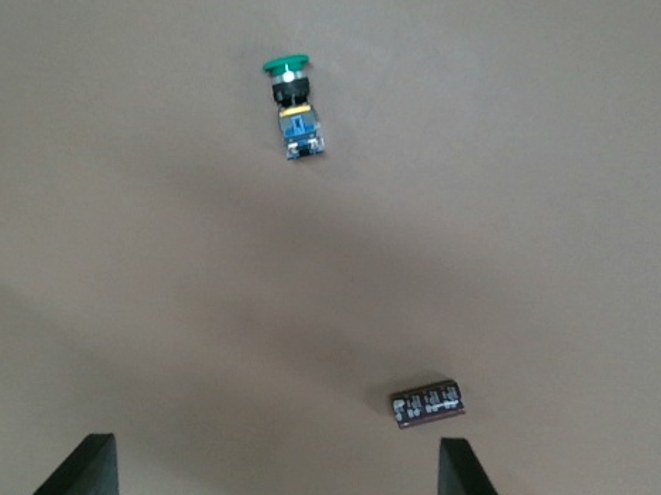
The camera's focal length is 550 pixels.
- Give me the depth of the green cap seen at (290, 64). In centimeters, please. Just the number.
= 42.7
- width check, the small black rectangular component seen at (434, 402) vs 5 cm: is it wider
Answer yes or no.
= No
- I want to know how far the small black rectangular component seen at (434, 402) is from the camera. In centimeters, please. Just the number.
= 48.7
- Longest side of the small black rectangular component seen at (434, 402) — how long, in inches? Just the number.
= 2.4
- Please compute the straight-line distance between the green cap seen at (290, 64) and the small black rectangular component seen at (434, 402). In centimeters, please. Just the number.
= 31.2
